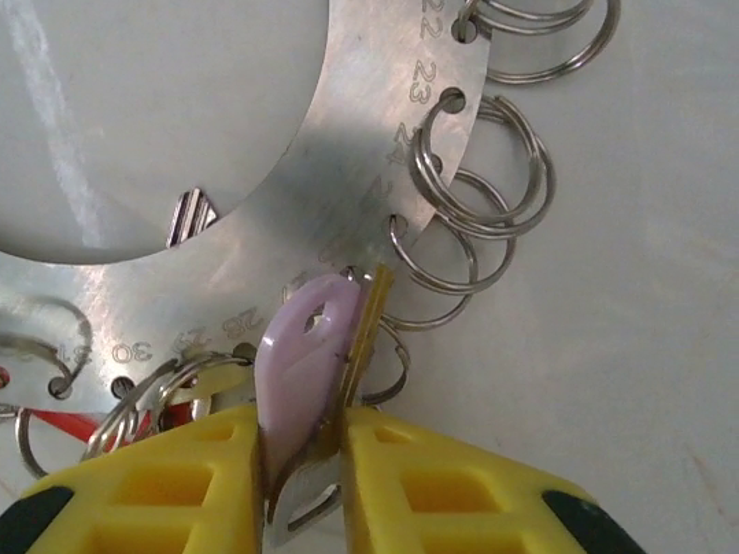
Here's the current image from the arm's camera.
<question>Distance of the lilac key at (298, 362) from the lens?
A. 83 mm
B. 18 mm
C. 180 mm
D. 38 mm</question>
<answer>A. 83 mm</answer>
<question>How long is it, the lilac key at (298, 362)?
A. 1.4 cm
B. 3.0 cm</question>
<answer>B. 3.0 cm</answer>
